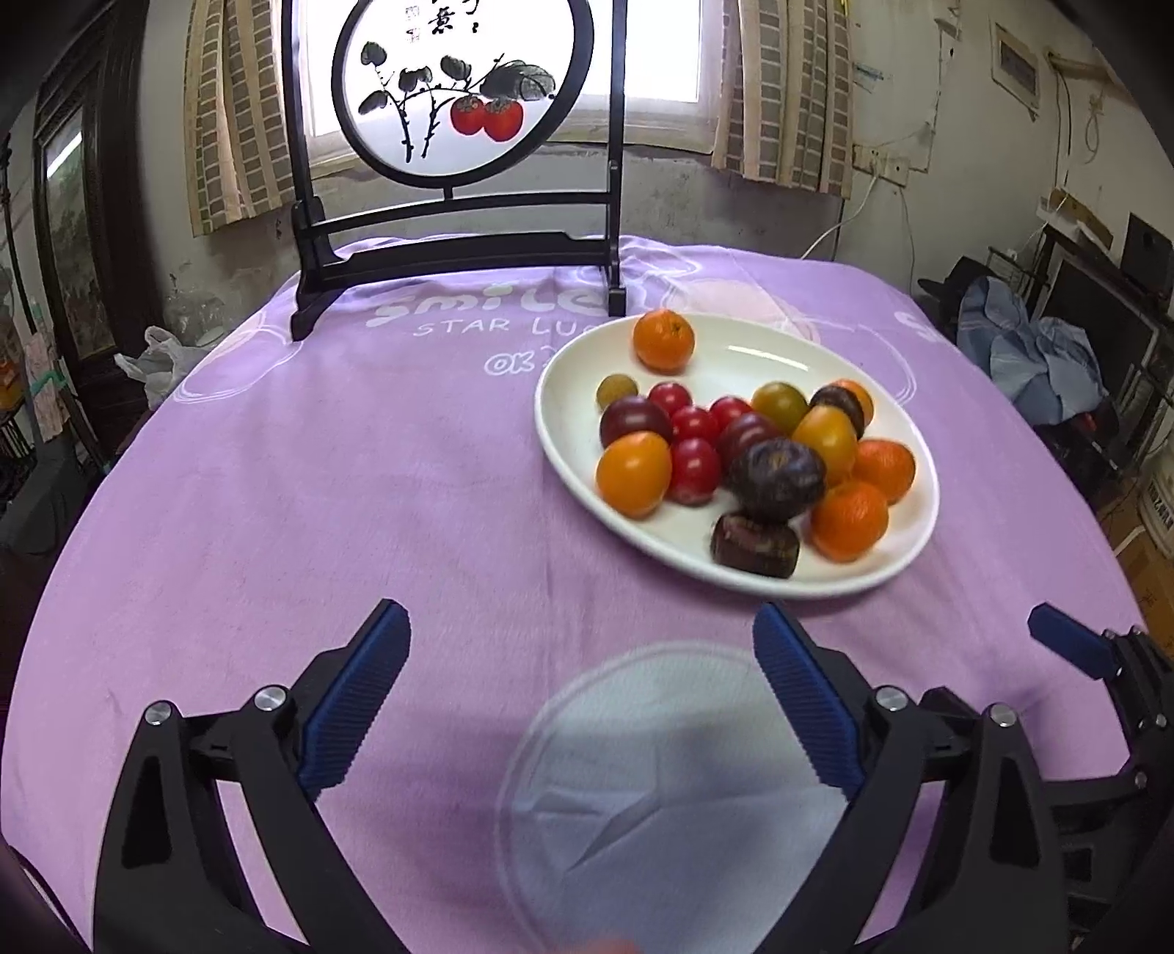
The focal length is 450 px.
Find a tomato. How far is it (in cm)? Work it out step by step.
Pixel: (633, 472)
Endpoints: (602, 455), (667, 488)
Apparent span = sqrt((667 - 602)^2 + (488 - 455)^2) = 73 px
True span: about 3.4 cm
Depth = focal length * true span / apparent span = 450 * 3.4 / 73 = 21.0 cm
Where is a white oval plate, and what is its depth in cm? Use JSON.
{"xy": [739, 356], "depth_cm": 33.1}
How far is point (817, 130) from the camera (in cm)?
63.2
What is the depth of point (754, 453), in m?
0.195
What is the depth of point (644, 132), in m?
0.792
